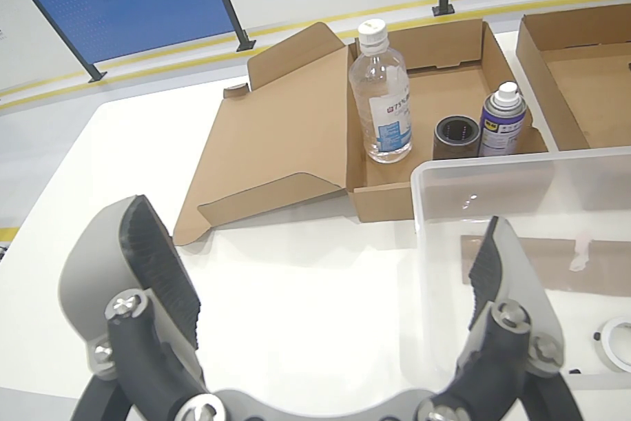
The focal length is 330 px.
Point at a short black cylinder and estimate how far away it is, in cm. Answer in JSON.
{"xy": [455, 139], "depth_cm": 39.1}
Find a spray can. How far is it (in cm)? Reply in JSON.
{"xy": [504, 109], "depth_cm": 34.1}
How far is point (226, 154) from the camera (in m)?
0.527
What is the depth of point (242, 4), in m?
2.404
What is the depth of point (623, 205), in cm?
33.8
